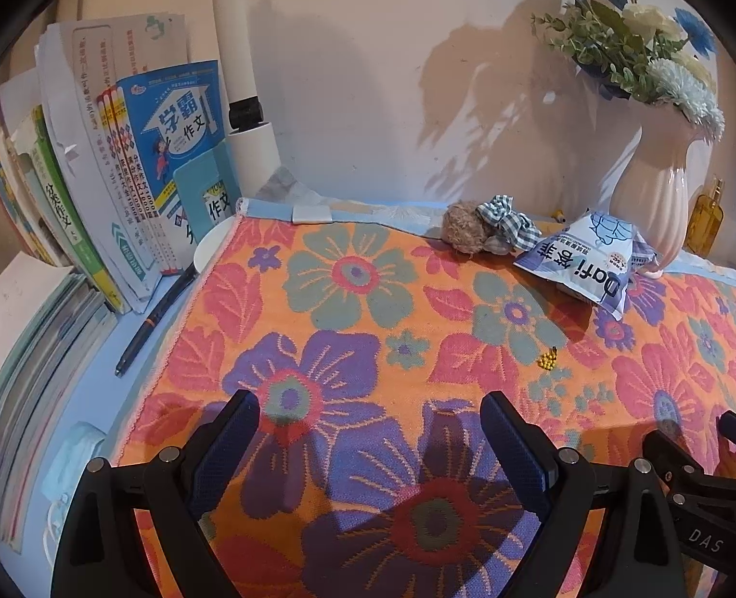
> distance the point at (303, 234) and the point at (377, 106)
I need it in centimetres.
About 16.2 cm apart.
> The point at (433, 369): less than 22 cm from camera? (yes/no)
Yes.
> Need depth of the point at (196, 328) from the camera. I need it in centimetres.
17.7 cm.
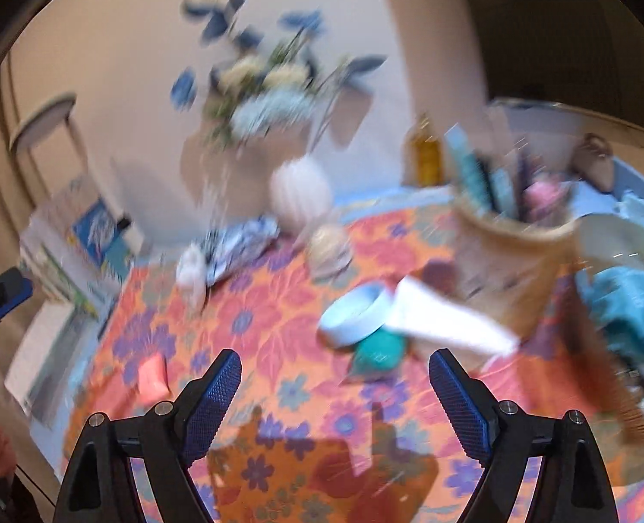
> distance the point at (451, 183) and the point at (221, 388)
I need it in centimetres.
About 46.6 cm apart.
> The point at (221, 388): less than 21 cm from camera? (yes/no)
Yes.
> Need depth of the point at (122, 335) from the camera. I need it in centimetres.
36.0 cm.
